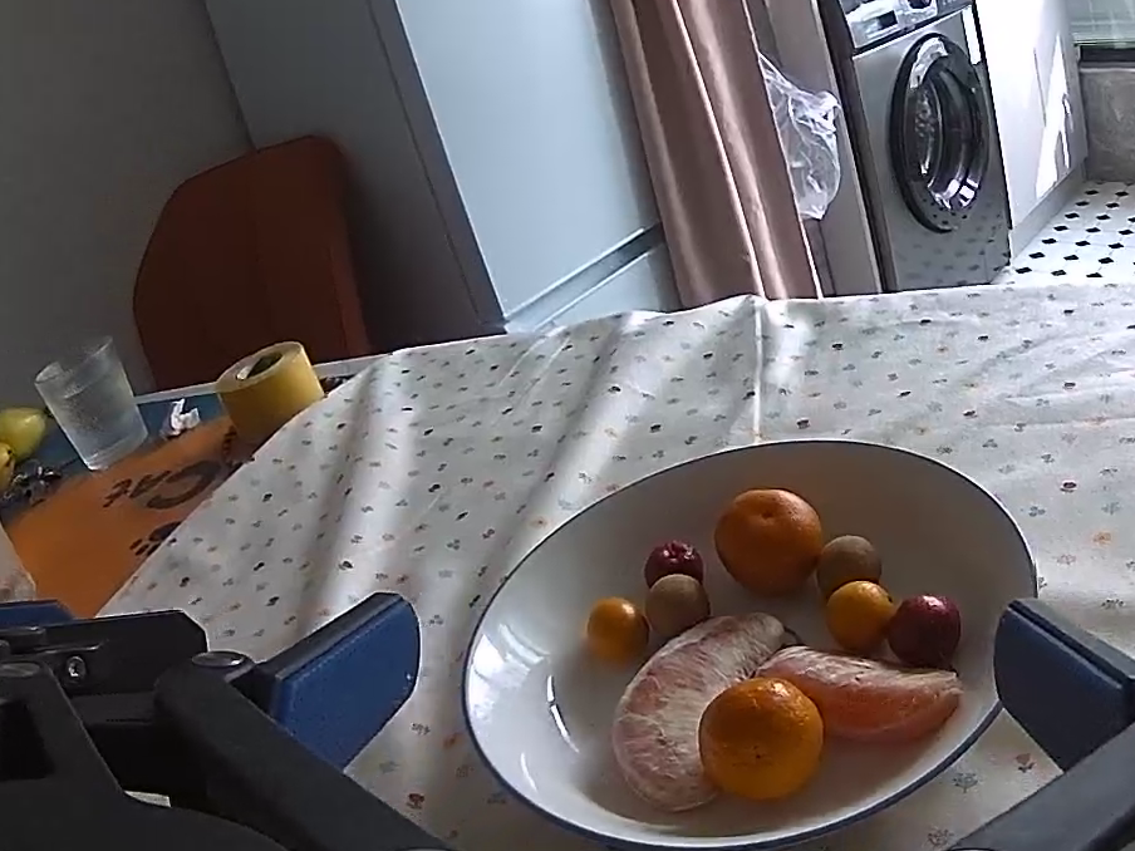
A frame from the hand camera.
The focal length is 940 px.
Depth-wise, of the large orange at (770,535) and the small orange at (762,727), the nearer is the small orange.
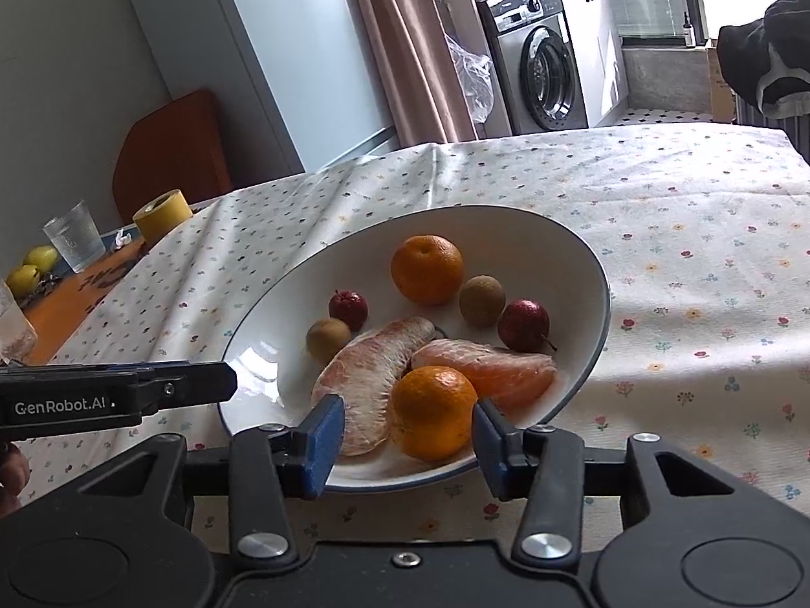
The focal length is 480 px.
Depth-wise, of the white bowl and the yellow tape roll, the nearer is the white bowl.
